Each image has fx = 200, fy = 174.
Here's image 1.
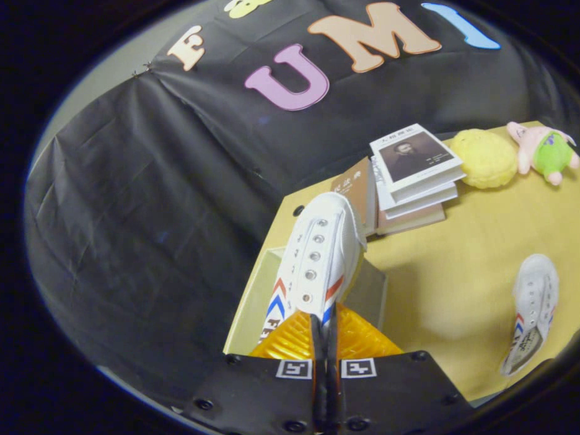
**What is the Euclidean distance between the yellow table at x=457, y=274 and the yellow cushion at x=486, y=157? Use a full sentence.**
Going straight from the yellow table at x=457, y=274 to the yellow cushion at x=486, y=157 covers 10.9 in.

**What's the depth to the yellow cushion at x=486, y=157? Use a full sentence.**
Measured from the camera, the yellow cushion at x=486, y=157 is 9.6 in away.

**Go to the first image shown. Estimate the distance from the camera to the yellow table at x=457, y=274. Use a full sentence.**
Looking through the camera, the yellow table at x=457, y=274 is about 9.7 in away.

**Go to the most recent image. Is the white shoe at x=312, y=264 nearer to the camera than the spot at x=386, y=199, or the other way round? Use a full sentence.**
Of the two, the spot at x=386, y=199 and the white shoe at x=312, y=264, the one nearest the camera is the white shoe at x=312, y=264.

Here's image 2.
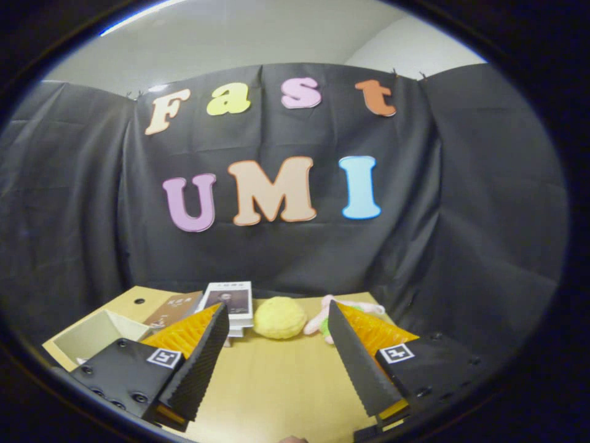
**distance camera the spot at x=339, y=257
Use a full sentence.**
The distance from the camera to the spot at x=339, y=257 is 40.1 in.

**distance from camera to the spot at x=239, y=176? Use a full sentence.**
Seen from the camera, the spot at x=239, y=176 lies at a depth of 38.4 in.

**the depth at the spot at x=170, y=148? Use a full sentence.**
From the lens, the spot at x=170, y=148 is about 38.4 in away.

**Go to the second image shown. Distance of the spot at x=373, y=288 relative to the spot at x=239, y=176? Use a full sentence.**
distance from the spot at x=239, y=176 to the spot at x=373, y=288 is roughly 41.3 in

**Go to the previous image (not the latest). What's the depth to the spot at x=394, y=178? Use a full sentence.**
From the lens, the spot at x=394, y=178 is about 14.1 in away.

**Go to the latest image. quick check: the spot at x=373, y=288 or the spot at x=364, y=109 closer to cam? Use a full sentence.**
Of the spot at x=373, y=288 and the spot at x=364, y=109, the lower depth value goes to the spot at x=364, y=109.

